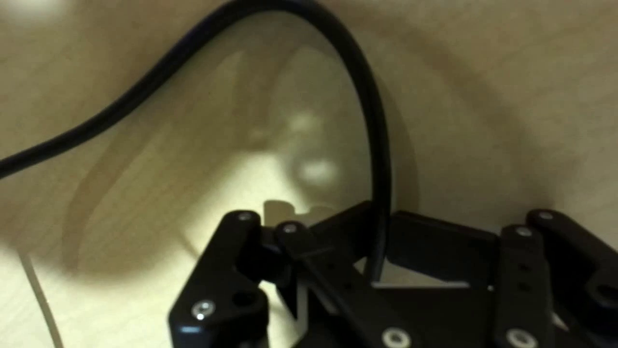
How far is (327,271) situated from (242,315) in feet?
0.087

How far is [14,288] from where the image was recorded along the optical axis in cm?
22.3

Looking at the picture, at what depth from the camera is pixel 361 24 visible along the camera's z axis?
0.429ft

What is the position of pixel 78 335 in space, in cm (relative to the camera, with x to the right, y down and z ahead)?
(-14.5, 10.0, 22.2)

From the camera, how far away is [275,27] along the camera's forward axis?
5.49 inches

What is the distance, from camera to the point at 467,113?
0.428ft

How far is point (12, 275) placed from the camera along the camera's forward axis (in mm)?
220

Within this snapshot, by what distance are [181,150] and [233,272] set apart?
86 mm

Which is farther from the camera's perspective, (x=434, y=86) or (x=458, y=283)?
(x=434, y=86)

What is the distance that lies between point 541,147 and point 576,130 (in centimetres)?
1.2

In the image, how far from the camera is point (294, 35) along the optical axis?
139 mm

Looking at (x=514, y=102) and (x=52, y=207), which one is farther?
(x=52, y=207)

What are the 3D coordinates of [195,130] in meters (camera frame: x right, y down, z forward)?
(-0.052, -0.020, 0.161)

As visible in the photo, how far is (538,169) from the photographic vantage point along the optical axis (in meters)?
0.130

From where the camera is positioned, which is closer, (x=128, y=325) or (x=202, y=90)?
(x=202, y=90)

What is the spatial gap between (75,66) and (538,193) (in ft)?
0.677

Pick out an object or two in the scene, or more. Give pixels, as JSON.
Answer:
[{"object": "cord", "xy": [374, 111]}]

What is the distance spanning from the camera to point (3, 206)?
0.670ft
